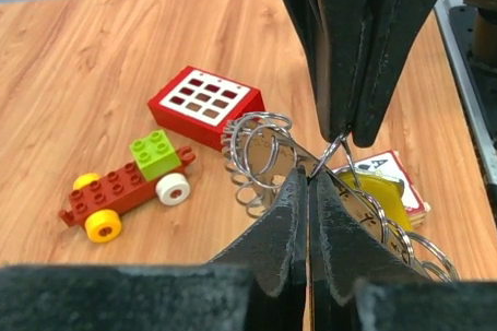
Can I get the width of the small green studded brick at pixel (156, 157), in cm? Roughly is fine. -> 3
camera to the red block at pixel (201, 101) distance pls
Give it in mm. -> 458
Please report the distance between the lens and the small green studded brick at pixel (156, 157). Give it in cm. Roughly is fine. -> 40
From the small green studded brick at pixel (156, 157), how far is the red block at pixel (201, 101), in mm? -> 82
